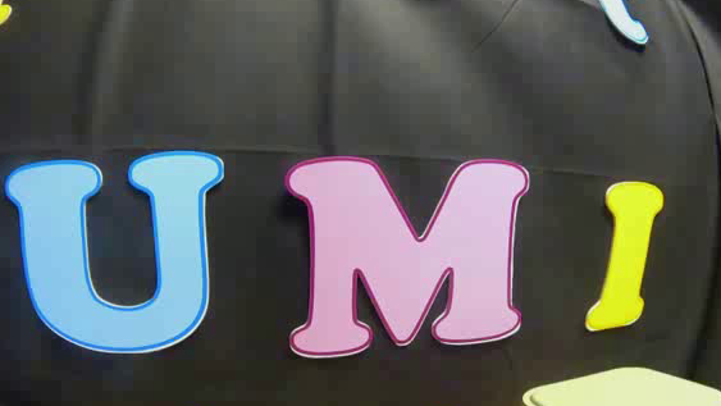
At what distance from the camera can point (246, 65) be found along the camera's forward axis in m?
0.53

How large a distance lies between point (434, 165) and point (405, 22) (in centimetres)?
26.7

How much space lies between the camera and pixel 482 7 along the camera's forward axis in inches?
24.95

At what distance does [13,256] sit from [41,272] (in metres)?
0.06

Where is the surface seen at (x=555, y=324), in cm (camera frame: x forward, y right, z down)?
(60.1, 32.9, 22.0)

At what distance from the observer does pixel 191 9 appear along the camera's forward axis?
52.8cm

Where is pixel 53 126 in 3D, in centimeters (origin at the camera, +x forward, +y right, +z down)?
(45.6, -43.0, -13.7)

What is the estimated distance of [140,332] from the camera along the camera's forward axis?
0.47 meters

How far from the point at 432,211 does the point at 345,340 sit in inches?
9.37

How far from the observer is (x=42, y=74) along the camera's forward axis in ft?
1.51

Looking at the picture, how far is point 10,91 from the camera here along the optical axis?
447 millimetres

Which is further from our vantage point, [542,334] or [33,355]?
[542,334]

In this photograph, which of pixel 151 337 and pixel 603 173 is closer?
pixel 151 337

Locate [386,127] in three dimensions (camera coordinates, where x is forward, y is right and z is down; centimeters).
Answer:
(56.7, 3.7, -12.1)

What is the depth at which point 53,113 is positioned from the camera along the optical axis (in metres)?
0.46

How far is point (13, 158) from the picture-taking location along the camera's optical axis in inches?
17.26

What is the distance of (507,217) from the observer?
59.9cm

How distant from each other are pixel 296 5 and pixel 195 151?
0.30 m

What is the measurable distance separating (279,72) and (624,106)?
24.64 inches

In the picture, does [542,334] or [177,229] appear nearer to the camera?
[177,229]

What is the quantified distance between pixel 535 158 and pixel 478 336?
1.063 feet
